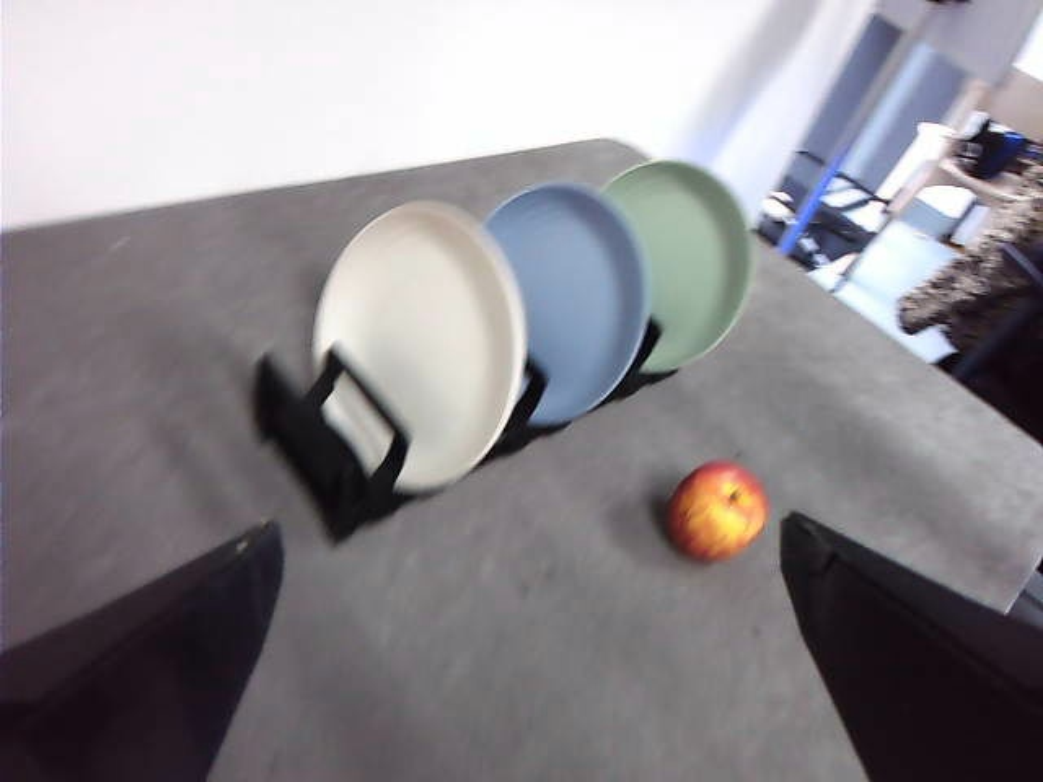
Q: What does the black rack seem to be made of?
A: It seems to be made of metal or plastic.
Q: From the pale green plate at pixel (685, 259), how far is the thing at pixel (421, 341), in cm? Number only.
A: 28.6
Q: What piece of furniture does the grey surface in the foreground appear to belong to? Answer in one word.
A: Table
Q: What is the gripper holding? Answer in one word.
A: Nothing
Q: Which one is less deep in the scene, the black plate rack at pixel (318, 437) or the pale green plate at pixel (685, 259)?
A: black plate rack
